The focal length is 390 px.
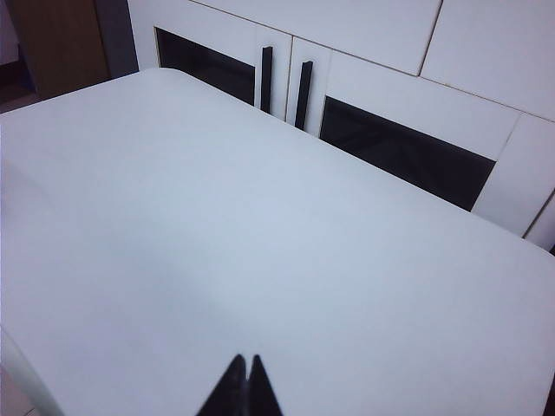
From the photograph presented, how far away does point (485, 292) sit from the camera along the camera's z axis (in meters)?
0.398

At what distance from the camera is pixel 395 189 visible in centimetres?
51.3

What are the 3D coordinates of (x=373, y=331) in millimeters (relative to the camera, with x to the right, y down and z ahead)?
(81, 111, 353)

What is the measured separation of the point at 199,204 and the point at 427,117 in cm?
31.7

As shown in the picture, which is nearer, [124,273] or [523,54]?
[124,273]

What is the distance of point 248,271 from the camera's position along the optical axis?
0.391 meters

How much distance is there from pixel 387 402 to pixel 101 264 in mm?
283

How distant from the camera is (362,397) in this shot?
0.308 meters

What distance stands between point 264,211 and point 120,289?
6.84 inches

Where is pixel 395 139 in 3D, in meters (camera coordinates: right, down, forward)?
(0.163, -0.097, 0.567)

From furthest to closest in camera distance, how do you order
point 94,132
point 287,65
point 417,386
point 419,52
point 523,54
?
1. point 287,65
2. point 94,132
3. point 419,52
4. point 523,54
5. point 417,386

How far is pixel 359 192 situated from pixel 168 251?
244mm

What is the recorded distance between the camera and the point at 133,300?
0.355 metres

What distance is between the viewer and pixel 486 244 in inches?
17.70

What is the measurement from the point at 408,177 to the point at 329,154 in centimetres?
12.7

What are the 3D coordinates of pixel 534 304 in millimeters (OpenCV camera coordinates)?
(249, 97, 390)

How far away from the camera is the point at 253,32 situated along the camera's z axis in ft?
2.061

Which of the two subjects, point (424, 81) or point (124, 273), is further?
point (424, 81)

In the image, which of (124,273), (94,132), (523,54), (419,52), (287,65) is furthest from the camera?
(287,65)

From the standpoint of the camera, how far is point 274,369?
318 mm

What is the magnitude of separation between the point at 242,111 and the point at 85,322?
407 mm

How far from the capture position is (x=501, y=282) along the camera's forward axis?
1.340 ft

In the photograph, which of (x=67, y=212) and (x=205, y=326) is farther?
(x=67, y=212)
